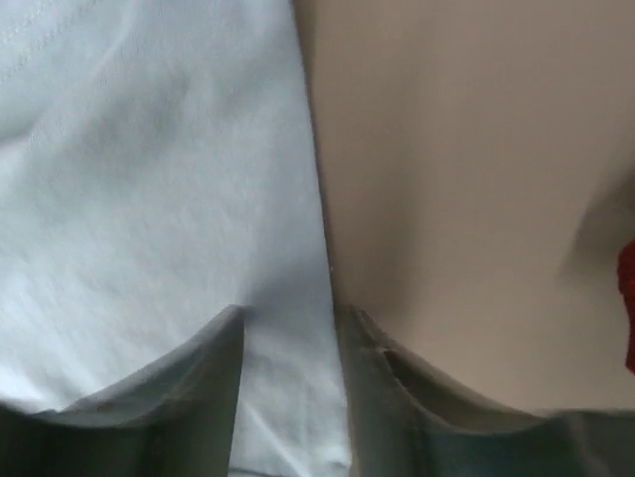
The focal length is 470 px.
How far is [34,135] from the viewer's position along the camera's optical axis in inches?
5.44

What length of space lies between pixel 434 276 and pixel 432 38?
69 mm

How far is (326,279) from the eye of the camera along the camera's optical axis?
0.149 metres

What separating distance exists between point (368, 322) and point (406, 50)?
0.074 metres

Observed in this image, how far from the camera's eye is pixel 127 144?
0.454 feet

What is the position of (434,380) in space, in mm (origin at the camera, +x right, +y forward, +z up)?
(22, 87, -27)

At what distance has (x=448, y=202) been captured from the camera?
0.459 ft

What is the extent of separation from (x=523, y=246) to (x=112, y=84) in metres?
0.131

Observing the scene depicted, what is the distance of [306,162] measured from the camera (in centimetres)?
13.7

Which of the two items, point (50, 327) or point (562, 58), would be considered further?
point (50, 327)

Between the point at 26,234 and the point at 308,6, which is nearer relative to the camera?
the point at 308,6

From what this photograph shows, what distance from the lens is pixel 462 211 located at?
0.460ft

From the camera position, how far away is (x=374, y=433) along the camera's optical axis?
91 millimetres

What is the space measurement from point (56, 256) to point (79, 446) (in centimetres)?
12.7

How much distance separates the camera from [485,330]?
0.152 meters

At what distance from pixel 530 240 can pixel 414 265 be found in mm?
35

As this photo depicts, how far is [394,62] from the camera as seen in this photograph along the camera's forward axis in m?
0.129

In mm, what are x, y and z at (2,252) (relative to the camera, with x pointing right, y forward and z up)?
(-106, 152, -5)

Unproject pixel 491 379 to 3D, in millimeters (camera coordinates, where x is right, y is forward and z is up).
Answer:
(59, 158, -48)

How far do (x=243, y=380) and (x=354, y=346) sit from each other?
0.056 meters
